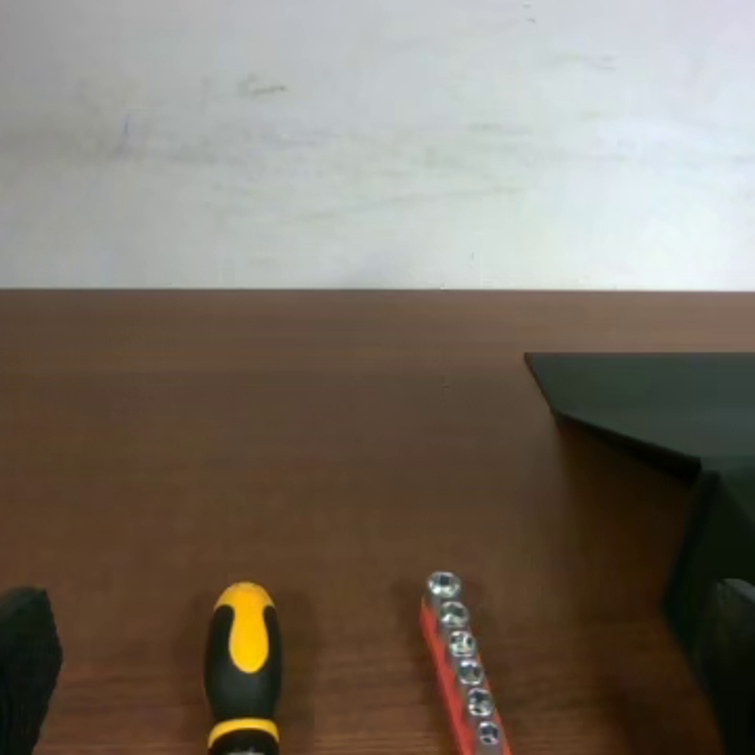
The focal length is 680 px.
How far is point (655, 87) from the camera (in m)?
0.556
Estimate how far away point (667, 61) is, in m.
0.548
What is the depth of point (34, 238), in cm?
56.8
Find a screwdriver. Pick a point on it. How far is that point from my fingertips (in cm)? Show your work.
Where the fingertips would meet: pixel (377, 620), depth ~ 9.5 cm
Screwdriver: pixel (244, 657), depth ~ 25.0 cm
Ahead = object depth - fingertip depth = 25.0 - 9.5 = 15.5 cm
Right of the fingertips ~ -5.1 cm
Down from the fingertips ~ 6.9 cm
Straight-line distance = sqrt(ahead**2 + right**2 + down**2) = sqrt(15.5**2 + (-5.1)**2 + 6.9**2) = 17.7 cm
